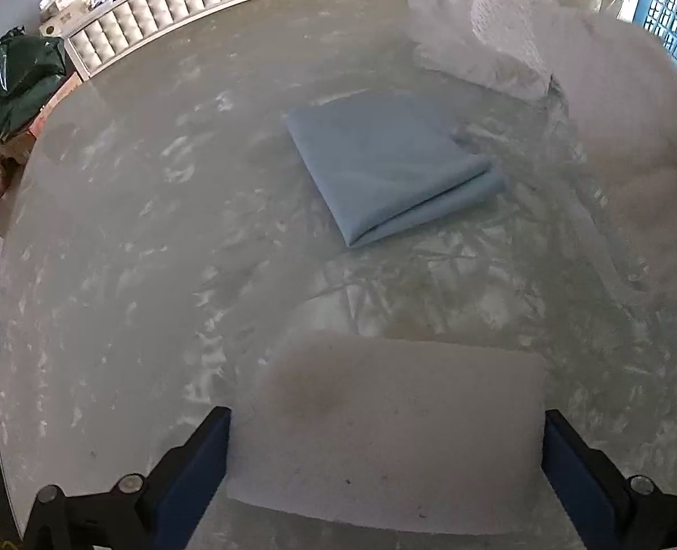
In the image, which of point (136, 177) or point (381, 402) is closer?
point (381, 402)

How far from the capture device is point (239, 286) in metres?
0.128

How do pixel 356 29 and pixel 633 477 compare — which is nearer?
pixel 633 477

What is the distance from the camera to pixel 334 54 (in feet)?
0.628

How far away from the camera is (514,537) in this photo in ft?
0.258

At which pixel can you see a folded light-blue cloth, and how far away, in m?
(394, 166), 0.133 m

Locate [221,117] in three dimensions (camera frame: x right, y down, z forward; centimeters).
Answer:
(-6.8, -8.9, 17.5)

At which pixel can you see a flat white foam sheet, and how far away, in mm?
[394, 432], 94 mm

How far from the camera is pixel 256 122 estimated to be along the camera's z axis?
0.551 feet

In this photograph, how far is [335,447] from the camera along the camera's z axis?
0.307 feet

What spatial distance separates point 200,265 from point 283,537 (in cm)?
10.6

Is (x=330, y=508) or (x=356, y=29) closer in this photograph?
(x=330, y=508)

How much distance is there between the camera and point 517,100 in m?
0.160

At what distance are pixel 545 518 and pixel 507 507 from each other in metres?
0.021

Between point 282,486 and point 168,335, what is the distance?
0.072m

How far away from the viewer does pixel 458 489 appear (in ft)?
0.273

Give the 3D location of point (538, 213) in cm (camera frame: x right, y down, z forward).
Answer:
(8.2, -2.8, 12.7)

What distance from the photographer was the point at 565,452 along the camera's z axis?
7.1 centimetres
